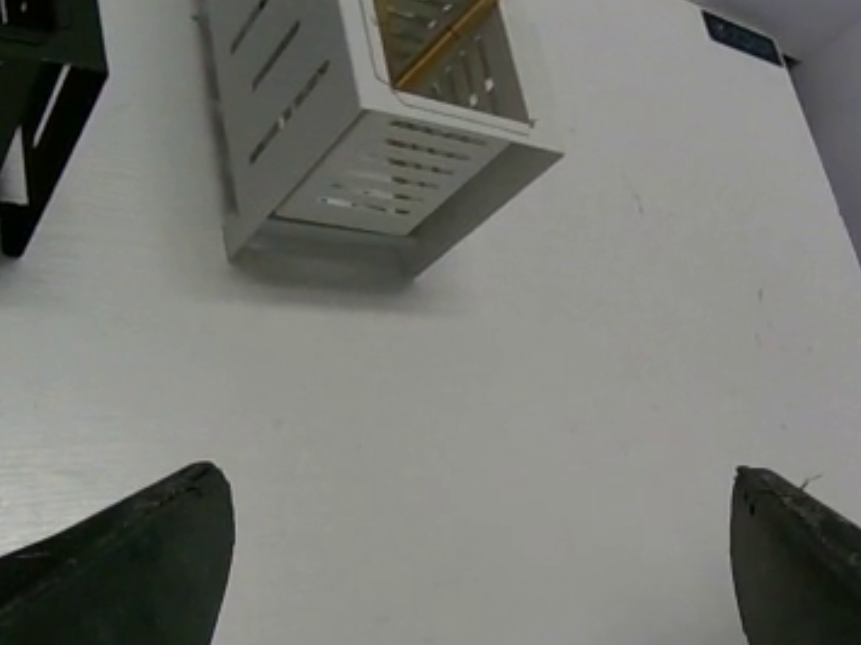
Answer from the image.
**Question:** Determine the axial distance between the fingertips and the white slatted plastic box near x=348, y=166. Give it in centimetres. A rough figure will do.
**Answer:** 25 cm

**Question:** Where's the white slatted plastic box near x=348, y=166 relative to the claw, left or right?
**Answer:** left

